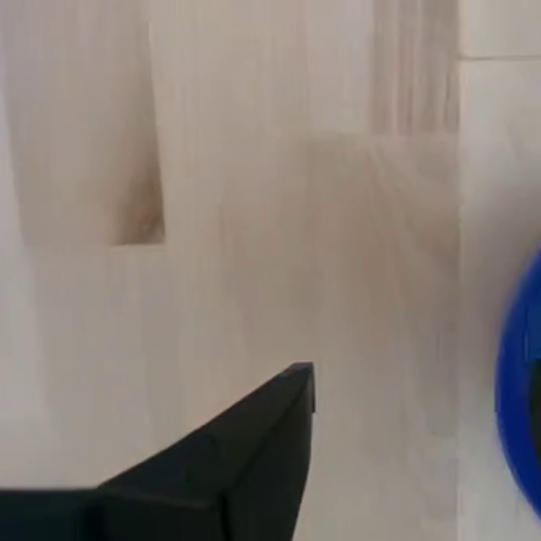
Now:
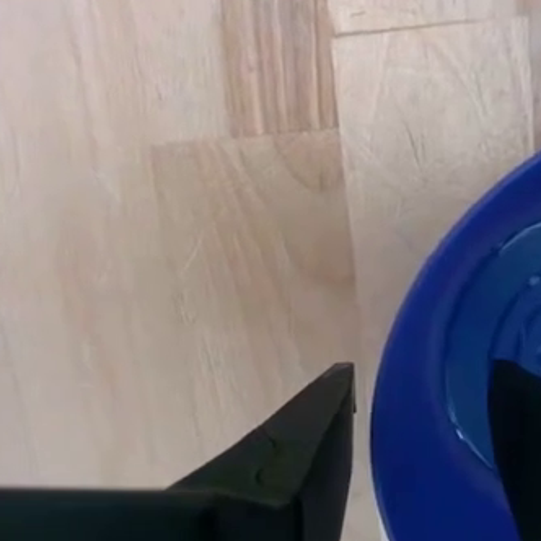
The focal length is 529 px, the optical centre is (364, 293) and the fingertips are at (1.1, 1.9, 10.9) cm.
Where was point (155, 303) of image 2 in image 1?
[297, 265]
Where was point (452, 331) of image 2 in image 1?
[529, 312]
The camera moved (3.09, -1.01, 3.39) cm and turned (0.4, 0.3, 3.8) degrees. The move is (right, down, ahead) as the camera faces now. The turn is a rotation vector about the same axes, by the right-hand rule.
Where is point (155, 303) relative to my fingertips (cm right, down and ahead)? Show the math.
Match in image 1: (297, 265)
Lens distortion: small
Without the rotation = (297, 265) rotated by (-0.4, -0.3, -3.8) degrees = (293, 273)
Disparity in x = 293 - 155 = 138 px
Pixels from centre = 293 - 364 = -71 px
Depth = (focal length * move right - pixels from centre * move ahead) / disparity = (529 * 3.09 - (-71) * 3.39) / 138 = (1634.61 - (-240.69)) / 138 = 1875.3 / 138 = 13.6 cm
Right of the camera = (x - centre x) * depth / focal length = (155 - 364) * 13.6 / 529 = -5.4 cm
Down from the camera = (y - centre y) * depth / focal length = (303 - 293) * 13.6 / 529 = 0.3 cm
Offset = (right, down, depth) - fingertips = (-5.4, 0.3, 13.6) - (1.1, 1.9, 10.9) = (-6.5, -1.6, 2.7) cm
Is that point where the fingertips would close? no
